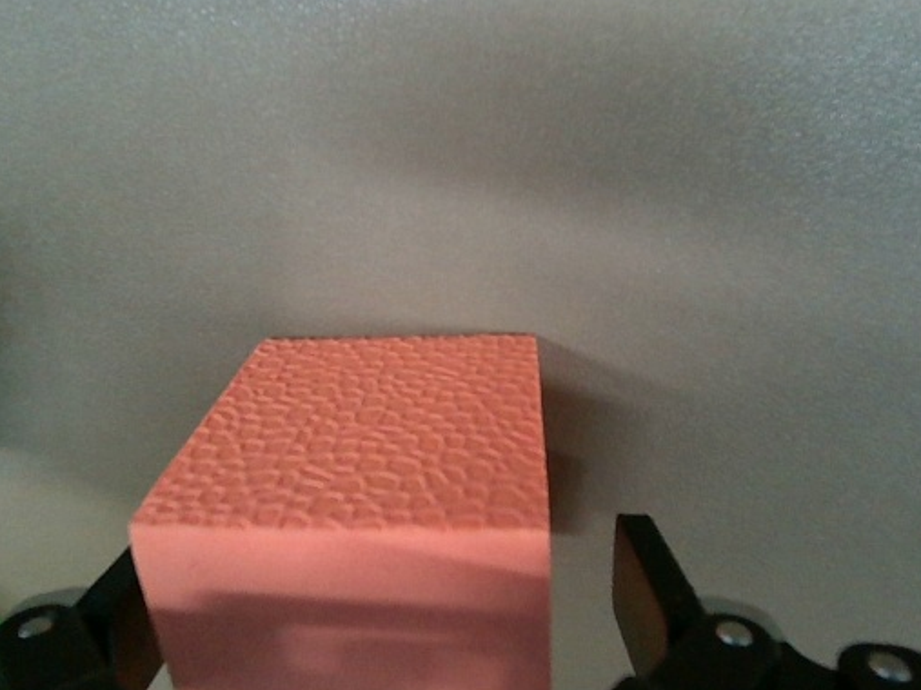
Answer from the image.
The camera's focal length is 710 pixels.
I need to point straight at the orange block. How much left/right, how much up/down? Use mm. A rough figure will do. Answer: left: 5 mm / up: 32 mm
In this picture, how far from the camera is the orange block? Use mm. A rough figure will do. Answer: about 98 mm
